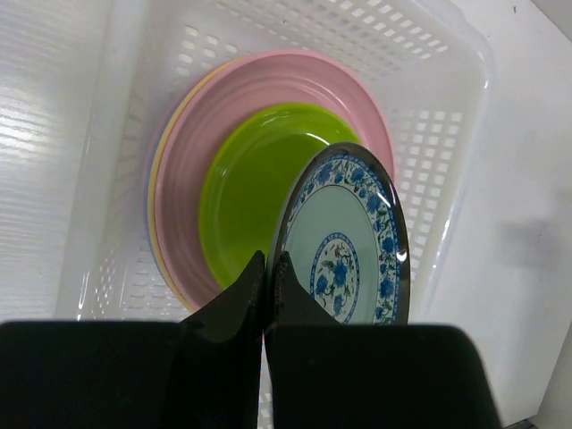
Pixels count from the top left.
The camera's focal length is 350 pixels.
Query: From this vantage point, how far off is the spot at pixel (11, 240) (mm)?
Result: 222 mm
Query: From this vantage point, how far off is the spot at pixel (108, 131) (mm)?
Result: 145 mm
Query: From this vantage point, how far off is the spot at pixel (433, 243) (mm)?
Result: 285 mm
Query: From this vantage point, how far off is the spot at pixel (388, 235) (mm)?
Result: 222 mm
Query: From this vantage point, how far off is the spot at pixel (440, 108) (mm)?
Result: 287 mm
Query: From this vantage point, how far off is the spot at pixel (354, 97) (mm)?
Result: 260 mm
